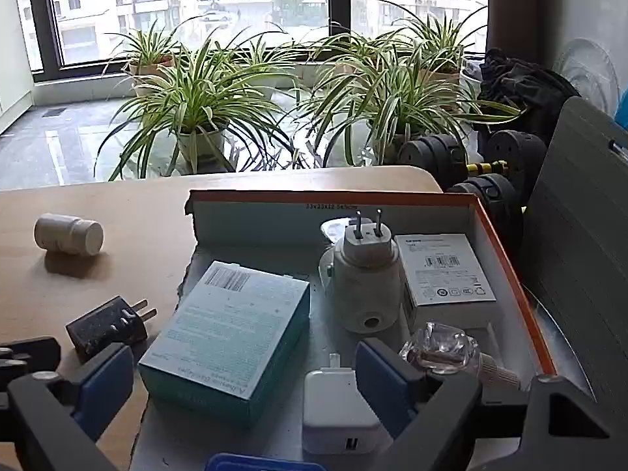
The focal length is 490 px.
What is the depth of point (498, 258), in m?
0.297
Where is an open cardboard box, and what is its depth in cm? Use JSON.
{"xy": [332, 199], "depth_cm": 36.9}
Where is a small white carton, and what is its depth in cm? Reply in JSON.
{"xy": [443, 275], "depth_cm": 30.9}
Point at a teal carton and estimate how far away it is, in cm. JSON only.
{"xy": [235, 336], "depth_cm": 27.5}
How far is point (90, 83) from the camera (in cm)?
186.7
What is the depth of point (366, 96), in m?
1.096
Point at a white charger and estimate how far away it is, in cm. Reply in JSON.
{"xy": [336, 412], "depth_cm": 23.0}
